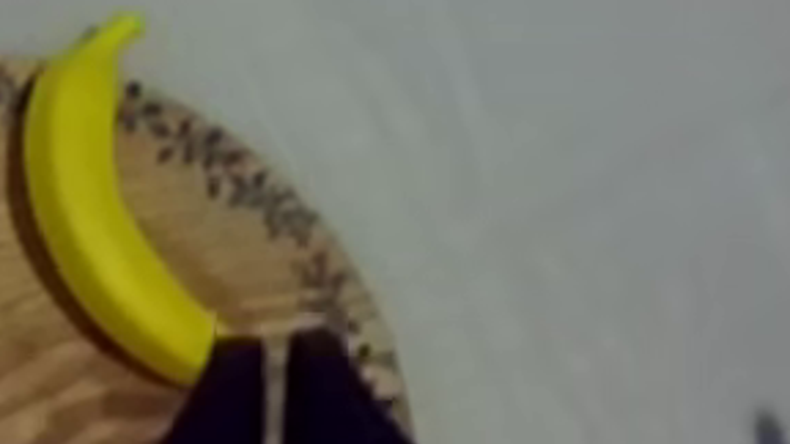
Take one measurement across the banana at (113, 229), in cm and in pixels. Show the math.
Actual size: about 12.7 cm
Endpoints: (69, 50), (149, 369)
Size in the image = sqrt((149 - 69)^2 + (369 - 50)^2) = 329 px
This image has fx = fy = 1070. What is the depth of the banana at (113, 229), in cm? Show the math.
Depth = focal length * actual size / size in the image = 1070 * 12.7 / 329 = 41.3 cm
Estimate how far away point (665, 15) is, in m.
0.576
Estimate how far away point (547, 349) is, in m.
0.470
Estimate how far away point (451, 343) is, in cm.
45.6
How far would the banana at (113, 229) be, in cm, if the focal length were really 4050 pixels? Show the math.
Depth = focal length * actual size / size in the image = 4050 * 12.7 / 329 = 156.3 cm
